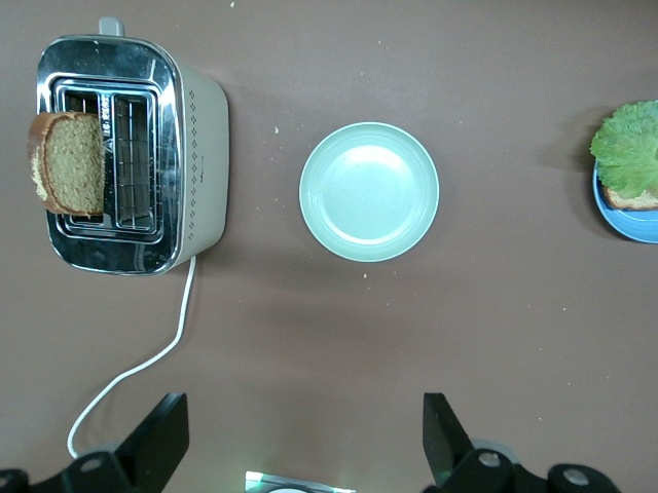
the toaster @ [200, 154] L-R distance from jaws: left by 14.4 centimetres
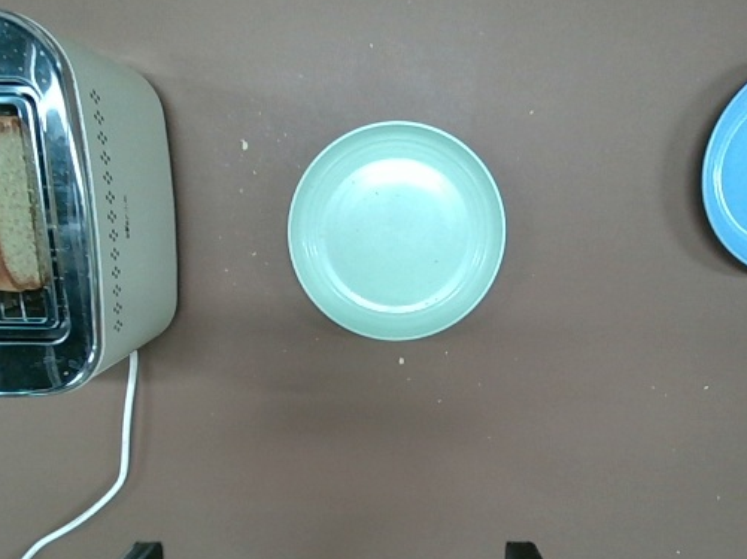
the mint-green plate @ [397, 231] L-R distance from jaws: right by 3.2 centimetres
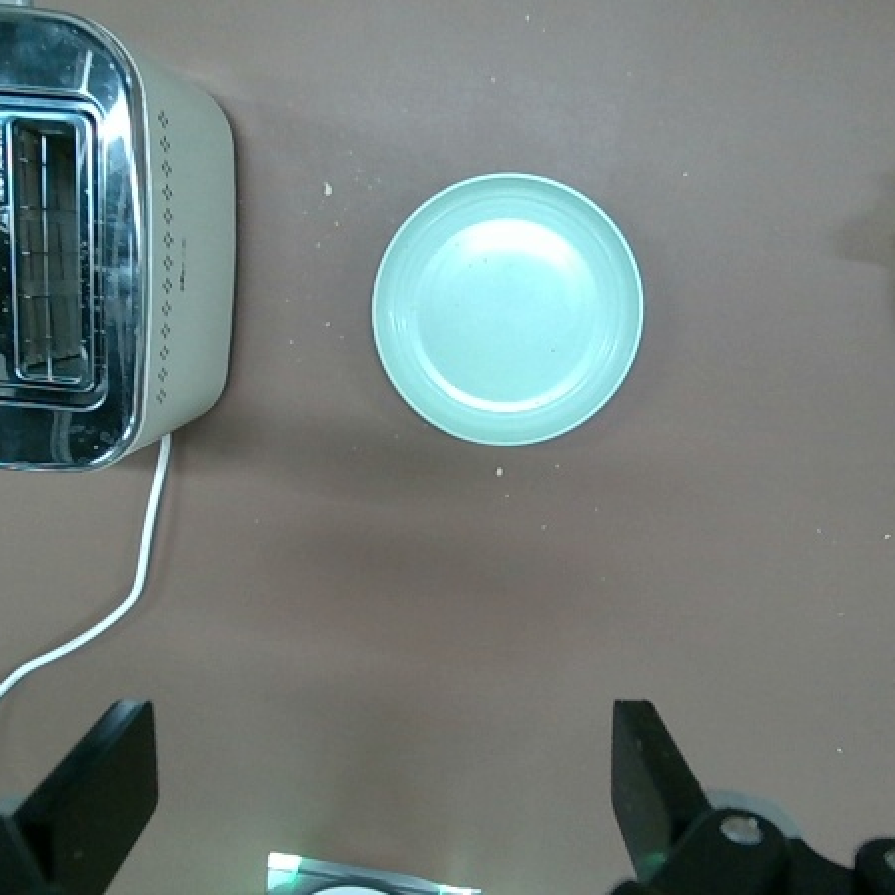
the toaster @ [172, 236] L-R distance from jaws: left by 14.6 centimetres
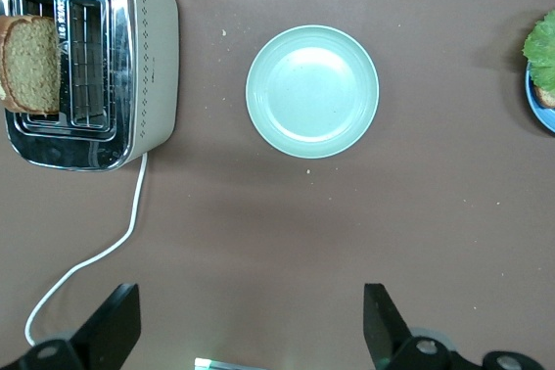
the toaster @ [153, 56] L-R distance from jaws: left by 14.5 centimetres
